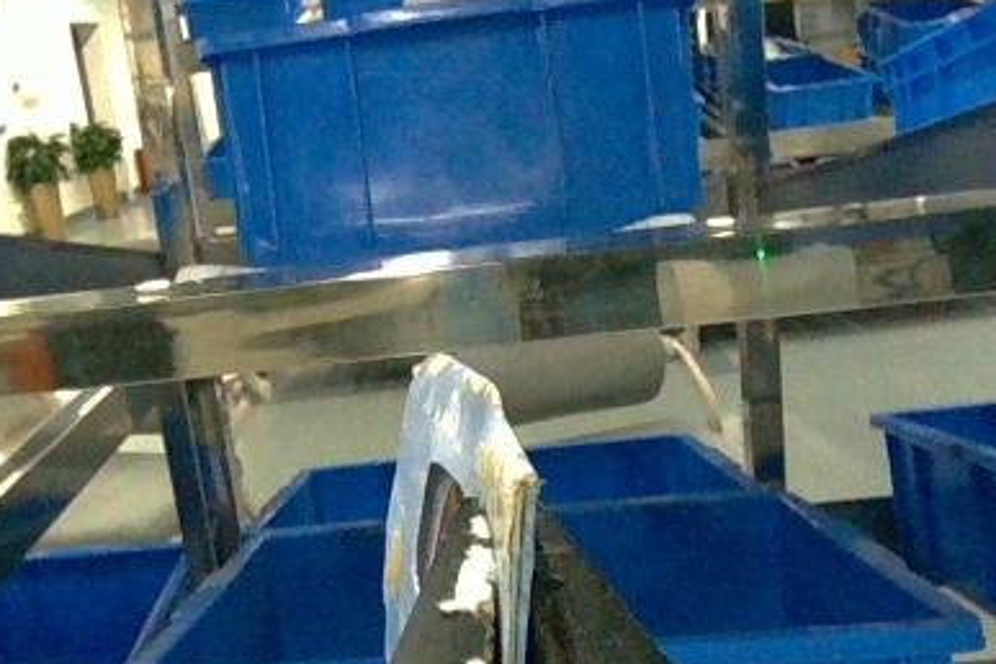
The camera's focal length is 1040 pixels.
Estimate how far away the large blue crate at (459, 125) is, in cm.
72.6
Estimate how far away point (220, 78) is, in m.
0.745
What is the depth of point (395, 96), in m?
0.726
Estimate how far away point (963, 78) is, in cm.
92.4
